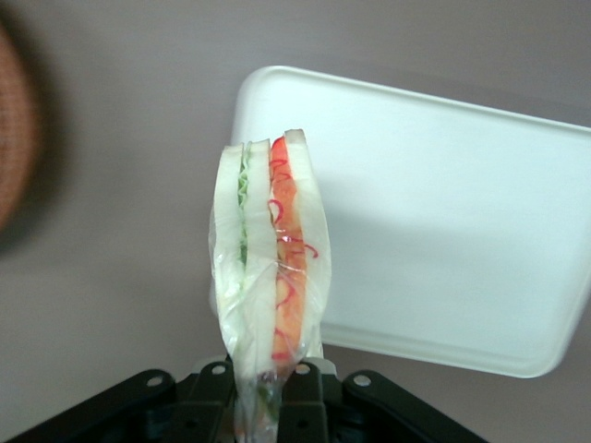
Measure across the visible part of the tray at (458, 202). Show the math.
Actual size ≈ 27.0 cm
Edges: (382, 352), (432, 96)
Size in pixels = √((432 − 382)² + (352 − 96)²) = 261 px
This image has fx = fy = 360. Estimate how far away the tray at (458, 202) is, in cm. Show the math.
Distance = focal length × actual size / size in pixels = 360 × 27.0 / 261 = 37.2 cm
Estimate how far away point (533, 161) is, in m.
0.346
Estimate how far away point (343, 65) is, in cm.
33.1
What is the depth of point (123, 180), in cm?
36.0
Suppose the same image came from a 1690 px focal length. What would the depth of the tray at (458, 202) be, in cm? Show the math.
Distance = focal length × actual size / size in pixels = 1690 × 27.0 / 261 = 174.8 cm
